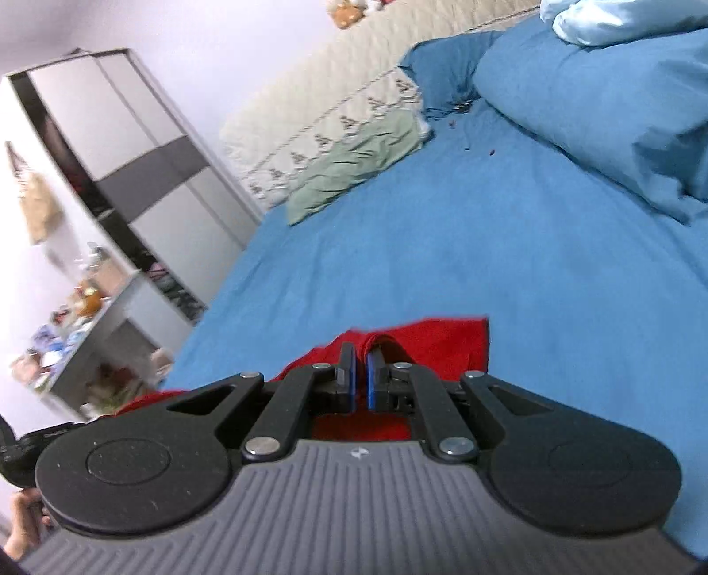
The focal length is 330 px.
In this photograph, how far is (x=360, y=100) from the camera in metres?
1.33

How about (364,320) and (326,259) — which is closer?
(364,320)

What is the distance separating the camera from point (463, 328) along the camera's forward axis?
1.210ft

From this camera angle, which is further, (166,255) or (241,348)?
(166,255)

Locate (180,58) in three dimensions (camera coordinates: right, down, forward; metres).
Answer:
(-1.021, -1.262, 1.362)

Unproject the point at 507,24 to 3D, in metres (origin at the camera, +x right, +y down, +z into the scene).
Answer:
(0.653, -1.114, 1.009)

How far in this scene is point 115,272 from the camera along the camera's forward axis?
1003mm

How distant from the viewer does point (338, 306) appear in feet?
1.92

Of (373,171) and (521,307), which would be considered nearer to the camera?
(521,307)

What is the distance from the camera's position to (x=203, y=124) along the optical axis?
62.50 inches

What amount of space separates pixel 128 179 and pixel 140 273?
1.476 ft

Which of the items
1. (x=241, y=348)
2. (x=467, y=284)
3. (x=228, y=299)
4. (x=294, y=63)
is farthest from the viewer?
(x=294, y=63)

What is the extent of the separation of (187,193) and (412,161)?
1.19 metres

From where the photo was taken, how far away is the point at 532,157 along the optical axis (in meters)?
0.57

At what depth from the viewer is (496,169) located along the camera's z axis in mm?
635

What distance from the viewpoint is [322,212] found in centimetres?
116.9

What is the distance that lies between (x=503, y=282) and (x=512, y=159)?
1.253 feet

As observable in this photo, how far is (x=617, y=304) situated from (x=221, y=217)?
1842 mm

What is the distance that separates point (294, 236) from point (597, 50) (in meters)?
1.02

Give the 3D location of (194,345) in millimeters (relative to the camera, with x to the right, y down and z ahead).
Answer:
(-484, 196, 869)

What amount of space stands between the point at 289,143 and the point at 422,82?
2.325ft

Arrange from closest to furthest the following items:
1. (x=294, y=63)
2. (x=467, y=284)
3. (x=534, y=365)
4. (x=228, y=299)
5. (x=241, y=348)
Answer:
1. (x=534, y=365)
2. (x=467, y=284)
3. (x=241, y=348)
4. (x=228, y=299)
5. (x=294, y=63)

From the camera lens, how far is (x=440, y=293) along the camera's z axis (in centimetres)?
44.7
